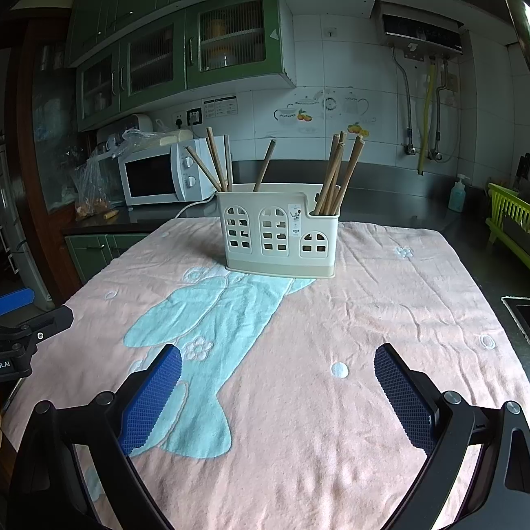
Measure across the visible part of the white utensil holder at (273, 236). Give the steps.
Real size: about 18.6 cm
Edges: (222, 229), (336, 231)
Size in the image = sqrt((336 - 222)^2 + (231 - 229)^2) = 114 px
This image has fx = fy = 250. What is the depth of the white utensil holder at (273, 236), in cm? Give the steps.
Depth = focal length * real size / size in the image = 250 * 18.6 / 114 = 40.8 cm
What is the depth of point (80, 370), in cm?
24.5
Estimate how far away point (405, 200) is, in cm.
90.8
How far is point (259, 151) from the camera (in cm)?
108.5
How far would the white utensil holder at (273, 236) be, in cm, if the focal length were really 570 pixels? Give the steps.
Depth = focal length * real size / size in the image = 570 * 18.6 / 114 = 93.0 cm
